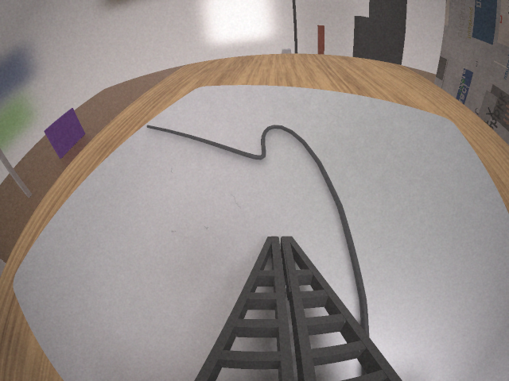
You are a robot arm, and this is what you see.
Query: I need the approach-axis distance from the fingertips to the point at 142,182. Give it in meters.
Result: Measured along the approach axis, the fingertips are short of the point at 142,182 by 0.05m.
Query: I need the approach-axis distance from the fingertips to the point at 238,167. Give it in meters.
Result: Measured along the approach axis, the fingertips are short of the point at 238,167 by 0.05m.
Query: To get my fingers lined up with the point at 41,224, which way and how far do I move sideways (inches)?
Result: Centering the tool tip on the point at 41,224 calls for a sideways translation of 8in to the left.
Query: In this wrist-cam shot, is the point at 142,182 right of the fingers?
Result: No
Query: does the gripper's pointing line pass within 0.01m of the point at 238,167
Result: No
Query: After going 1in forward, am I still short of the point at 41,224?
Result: No
